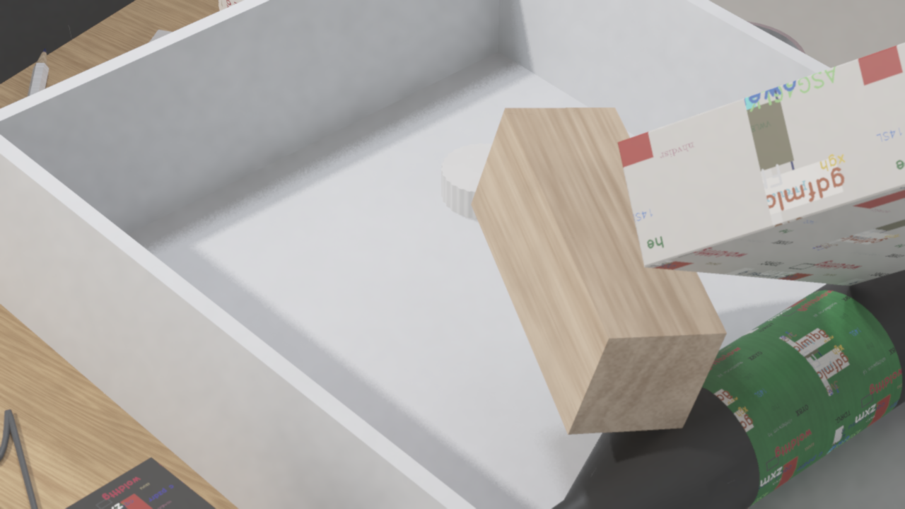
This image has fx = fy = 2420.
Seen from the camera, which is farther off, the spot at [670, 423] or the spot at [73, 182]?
the spot at [73, 182]
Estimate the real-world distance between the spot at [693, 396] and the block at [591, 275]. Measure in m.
0.08 m
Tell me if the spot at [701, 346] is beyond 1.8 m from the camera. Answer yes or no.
no
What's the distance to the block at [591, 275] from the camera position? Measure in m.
1.16 m
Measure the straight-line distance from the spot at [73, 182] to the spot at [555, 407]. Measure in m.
0.31 m
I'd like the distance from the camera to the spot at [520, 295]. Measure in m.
1.23 m
